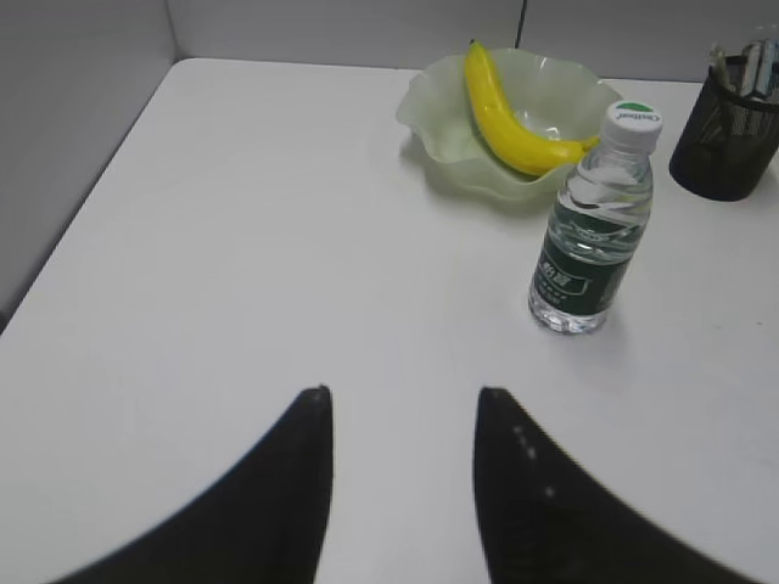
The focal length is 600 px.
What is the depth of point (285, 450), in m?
0.091
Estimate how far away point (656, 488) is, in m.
0.364
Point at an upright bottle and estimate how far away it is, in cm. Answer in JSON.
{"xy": [593, 232], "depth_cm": 37.1}
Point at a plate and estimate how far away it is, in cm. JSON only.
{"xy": [453, 128], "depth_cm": 60.9}
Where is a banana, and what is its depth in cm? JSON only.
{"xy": [505, 110], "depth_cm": 57.2}
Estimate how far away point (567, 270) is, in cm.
39.7
